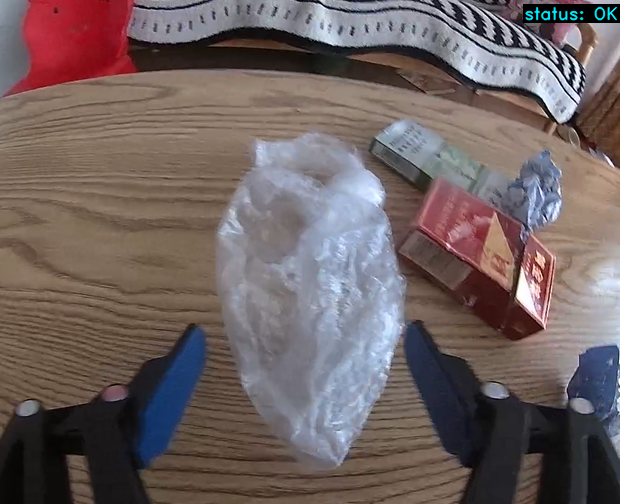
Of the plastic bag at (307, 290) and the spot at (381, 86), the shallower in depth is the plastic bag at (307, 290).
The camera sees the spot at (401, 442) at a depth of 12.0 cm.
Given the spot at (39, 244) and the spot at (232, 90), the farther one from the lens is the spot at (232, 90).
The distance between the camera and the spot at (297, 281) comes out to 12.4 cm.
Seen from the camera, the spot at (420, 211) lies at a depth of 16.3 cm.
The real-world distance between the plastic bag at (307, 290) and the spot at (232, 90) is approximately 20.8 cm.
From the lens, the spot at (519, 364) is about 14.6 cm away.
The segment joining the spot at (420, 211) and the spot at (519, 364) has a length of 10.3 cm.
